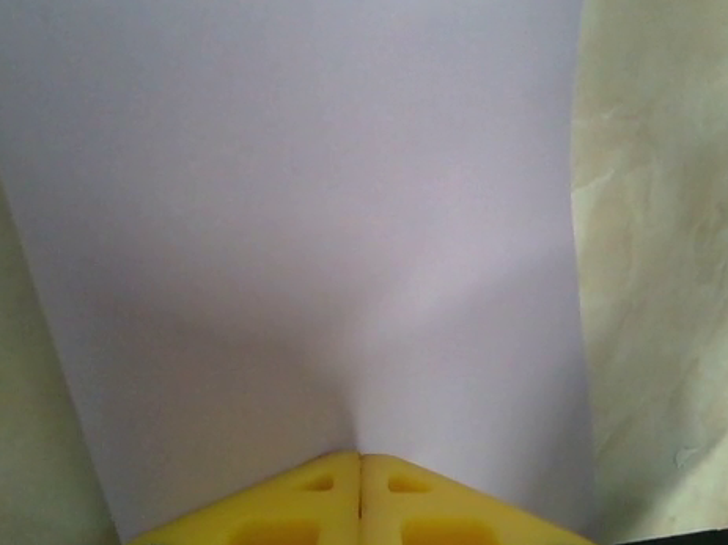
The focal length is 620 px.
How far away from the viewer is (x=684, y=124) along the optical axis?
0.148 meters

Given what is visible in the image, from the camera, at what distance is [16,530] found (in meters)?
0.065

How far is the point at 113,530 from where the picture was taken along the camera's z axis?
0.236 ft

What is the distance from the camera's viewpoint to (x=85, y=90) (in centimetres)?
6.2

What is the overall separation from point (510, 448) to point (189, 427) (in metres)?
0.071

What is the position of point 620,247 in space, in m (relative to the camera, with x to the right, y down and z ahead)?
(0.057, -0.006, 0.138)

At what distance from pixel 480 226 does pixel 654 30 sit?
67 mm

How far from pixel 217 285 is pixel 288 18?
0.034 metres

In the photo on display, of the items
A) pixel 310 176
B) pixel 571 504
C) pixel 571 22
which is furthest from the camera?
pixel 571 504

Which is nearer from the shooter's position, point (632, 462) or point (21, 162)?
point (21, 162)

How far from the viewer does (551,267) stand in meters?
0.121

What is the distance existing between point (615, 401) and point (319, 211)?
0.333ft

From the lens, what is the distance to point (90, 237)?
0.065m

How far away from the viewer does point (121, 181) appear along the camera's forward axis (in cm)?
6.6

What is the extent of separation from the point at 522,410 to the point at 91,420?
83 mm

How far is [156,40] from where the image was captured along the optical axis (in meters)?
0.065

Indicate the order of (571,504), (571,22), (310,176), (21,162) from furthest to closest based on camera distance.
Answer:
1. (571,504)
2. (571,22)
3. (310,176)
4. (21,162)

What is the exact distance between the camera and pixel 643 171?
0.139m

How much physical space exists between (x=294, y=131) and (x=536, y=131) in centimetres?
5.2

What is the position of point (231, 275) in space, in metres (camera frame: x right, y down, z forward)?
(-0.016, 0.000, 0.076)

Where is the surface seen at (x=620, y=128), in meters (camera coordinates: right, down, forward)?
(0.054, -0.030, 0.129)

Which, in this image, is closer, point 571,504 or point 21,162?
point 21,162
